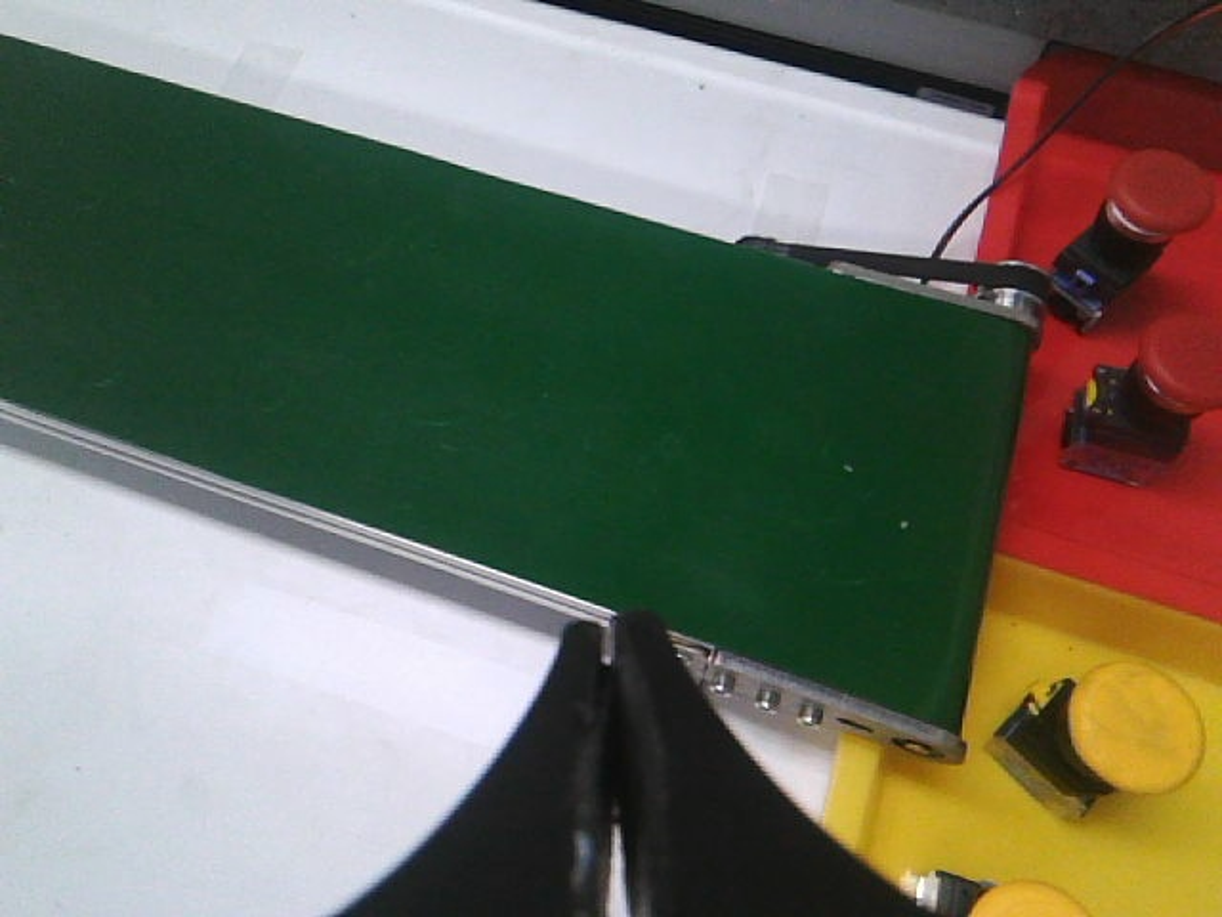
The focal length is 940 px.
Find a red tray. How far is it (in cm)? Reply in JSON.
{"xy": [1148, 543], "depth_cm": 37.3}
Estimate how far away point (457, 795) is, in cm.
34.1
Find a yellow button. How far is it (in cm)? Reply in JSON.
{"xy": [1135, 725], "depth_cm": 27.9}
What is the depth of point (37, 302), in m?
0.345
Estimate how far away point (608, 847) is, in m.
0.074
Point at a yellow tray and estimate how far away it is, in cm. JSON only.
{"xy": [1142, 858], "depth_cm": 33.0}
